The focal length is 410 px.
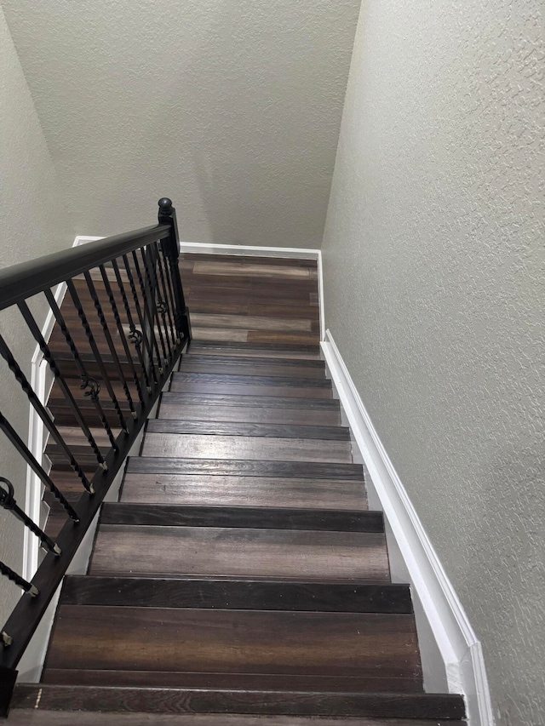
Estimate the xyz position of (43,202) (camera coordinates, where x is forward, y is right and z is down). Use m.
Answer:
(2.79, -1.56, -1.09)

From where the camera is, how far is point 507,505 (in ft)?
2.43

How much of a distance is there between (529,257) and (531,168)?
14 centimetres

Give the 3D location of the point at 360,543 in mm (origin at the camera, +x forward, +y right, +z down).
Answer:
(1307, 281, 576)

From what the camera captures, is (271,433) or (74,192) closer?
(271,433)

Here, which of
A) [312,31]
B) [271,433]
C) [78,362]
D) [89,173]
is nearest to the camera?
[78,362]

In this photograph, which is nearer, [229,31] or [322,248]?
[229,31]

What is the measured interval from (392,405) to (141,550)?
0.93 metres

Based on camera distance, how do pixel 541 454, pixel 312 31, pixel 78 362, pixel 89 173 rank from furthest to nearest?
1. pixel 89 173
2. pixel 312 31
3. pixel 78 362
4. pixel 541 454

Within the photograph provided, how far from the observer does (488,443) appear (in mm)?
797

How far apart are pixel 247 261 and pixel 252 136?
107 cm

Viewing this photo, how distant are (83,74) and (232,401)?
2.17 metres

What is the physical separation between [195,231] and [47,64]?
1.41 m

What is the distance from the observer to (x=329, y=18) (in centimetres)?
223

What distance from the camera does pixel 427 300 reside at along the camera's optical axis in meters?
1.08

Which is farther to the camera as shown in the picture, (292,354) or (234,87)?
(292,354)

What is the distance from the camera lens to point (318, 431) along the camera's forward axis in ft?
6.21

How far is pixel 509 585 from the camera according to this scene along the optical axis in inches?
28.9

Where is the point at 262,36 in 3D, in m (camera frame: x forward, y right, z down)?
(2.31, -0.06, -1.84)

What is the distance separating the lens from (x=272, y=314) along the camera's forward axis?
3.36 metres

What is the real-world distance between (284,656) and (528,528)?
704 mm

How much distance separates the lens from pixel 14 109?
2.37m

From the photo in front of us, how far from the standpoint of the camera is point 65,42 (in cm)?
233
